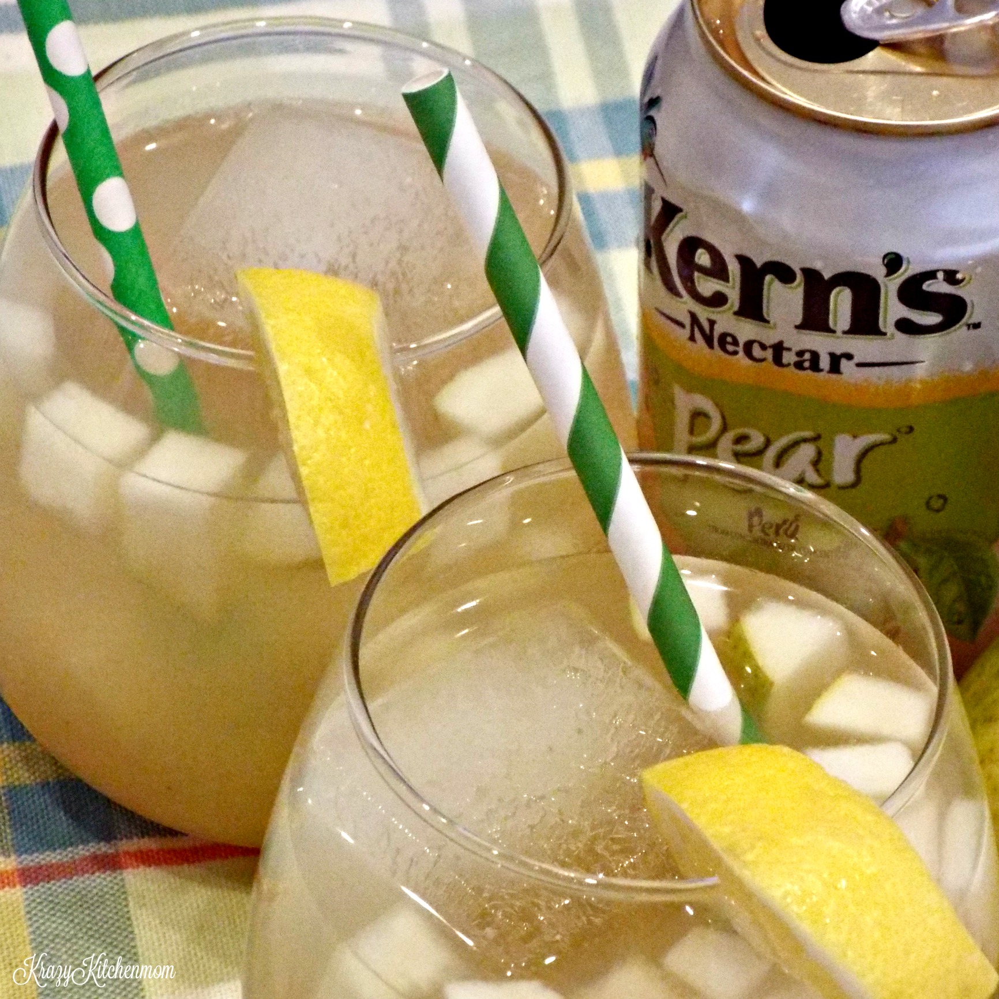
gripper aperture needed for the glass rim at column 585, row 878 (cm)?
7 cm
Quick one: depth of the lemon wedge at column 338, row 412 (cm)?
36 cm
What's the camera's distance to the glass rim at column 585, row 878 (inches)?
12 in
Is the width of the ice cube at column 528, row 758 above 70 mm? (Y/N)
N
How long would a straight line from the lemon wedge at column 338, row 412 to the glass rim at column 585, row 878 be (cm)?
8 cm
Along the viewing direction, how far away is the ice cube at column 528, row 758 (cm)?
34 cm
